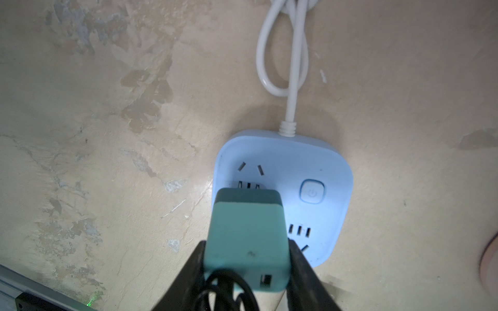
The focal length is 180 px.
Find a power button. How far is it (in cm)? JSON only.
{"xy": [311, 193], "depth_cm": 12.1}
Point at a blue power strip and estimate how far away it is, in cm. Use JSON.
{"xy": [326, 163], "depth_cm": 11.4}
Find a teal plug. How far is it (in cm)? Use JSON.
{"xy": [248, 228], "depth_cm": 9.0}
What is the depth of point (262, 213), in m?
0.097
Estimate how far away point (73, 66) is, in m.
0.157
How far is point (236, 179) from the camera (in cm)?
12.8
